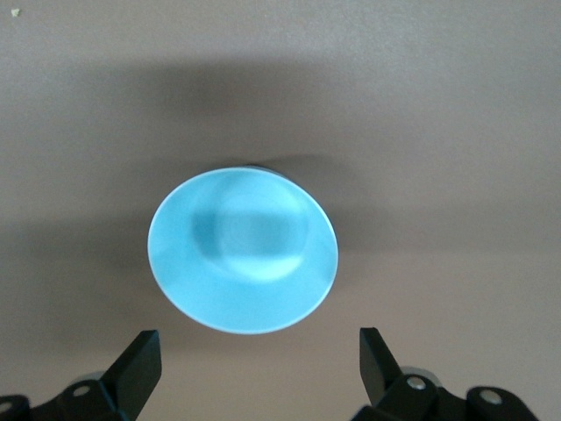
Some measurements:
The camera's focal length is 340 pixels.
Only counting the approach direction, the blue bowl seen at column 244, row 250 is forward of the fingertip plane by 0.10 m.
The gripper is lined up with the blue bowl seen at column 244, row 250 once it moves 0.02 m to the left and 0.02 m up.
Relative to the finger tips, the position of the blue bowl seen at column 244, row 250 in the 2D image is higher.
